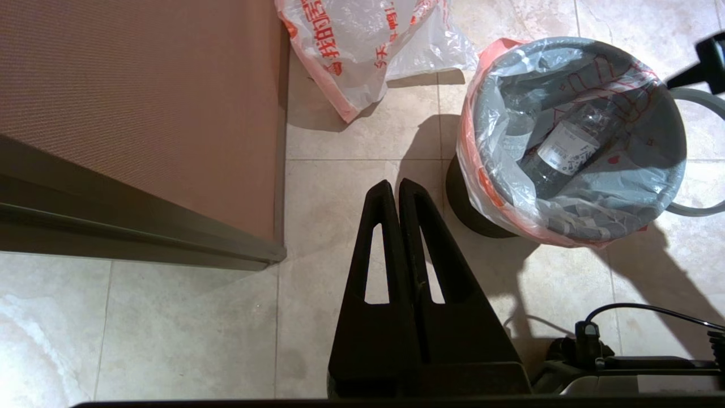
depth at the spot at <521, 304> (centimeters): 67.9
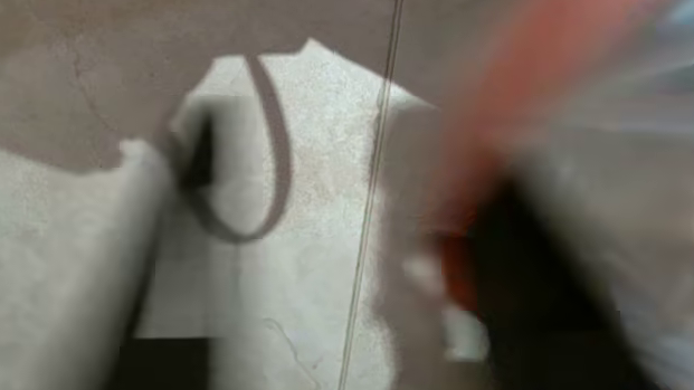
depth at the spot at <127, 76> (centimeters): 36.1
